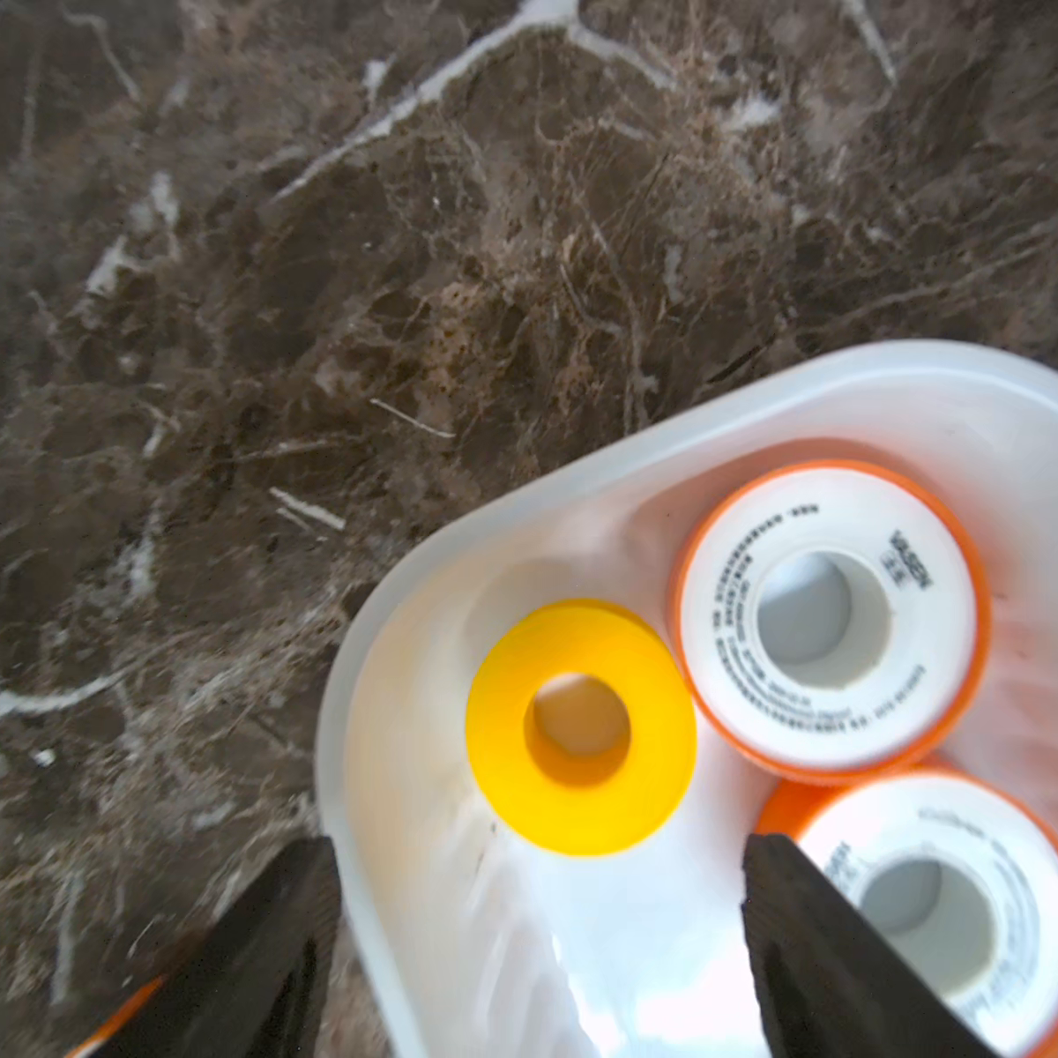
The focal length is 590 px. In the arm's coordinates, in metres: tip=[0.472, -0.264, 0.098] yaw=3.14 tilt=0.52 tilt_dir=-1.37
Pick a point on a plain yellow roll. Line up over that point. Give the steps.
Plain yellow roll: pixel (585, 806)
Going straight down, the gripper lands at: (564, 738)
Offset right in the image ≈ 0.006 m
Offset up in the image ≈ -0.013 m
Image right, in the arm's axes = (cos(yaw), sin(yaw)) = (cos(3.14), sin(3.14)) = (-1.000, 0.002)
Image up, in the arm's axes = (-sin(yaw), cos(yaw)) = (-0.002, -1.000)
Move = offset right * image right + offset up * image up = 0.006 * (-1.000, 0.002) + (-0.013) * (-0.002, -1.000) = (-0.006, 0.013) m
Target = tip + move = (0.472, -0.264) + (-0.006, 0.013) = (0.466, -0.251) m
Length of the move = sqrt((-0.006)^2 + 0.013^2) = 0.014 m
Lined up to begin with (within 0.02 m)? 0.014 < 0.02, so yes
